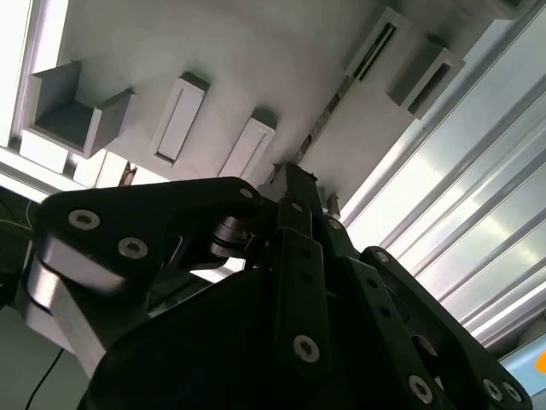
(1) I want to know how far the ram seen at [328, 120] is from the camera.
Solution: Around 21.0 cm
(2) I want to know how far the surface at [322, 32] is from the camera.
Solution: Around 18.7 cm
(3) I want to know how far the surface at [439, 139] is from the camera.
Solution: Around 22.4 cm
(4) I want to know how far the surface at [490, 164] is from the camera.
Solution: Around 23.1 cm
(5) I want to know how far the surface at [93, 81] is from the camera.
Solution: Around 20.8 cm
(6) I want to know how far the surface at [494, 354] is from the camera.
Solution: Around 33.1 cm
